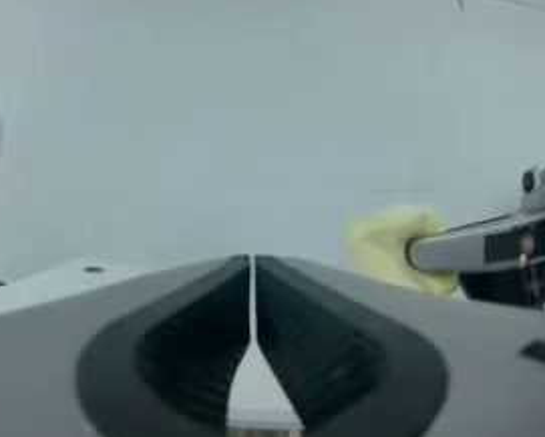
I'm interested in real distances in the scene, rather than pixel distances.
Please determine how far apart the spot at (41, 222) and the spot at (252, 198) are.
100.3cm
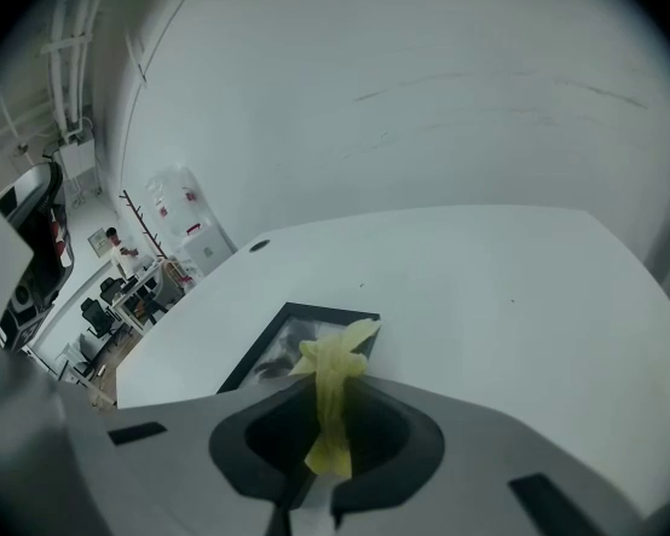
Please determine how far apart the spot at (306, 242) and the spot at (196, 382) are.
32.4cm
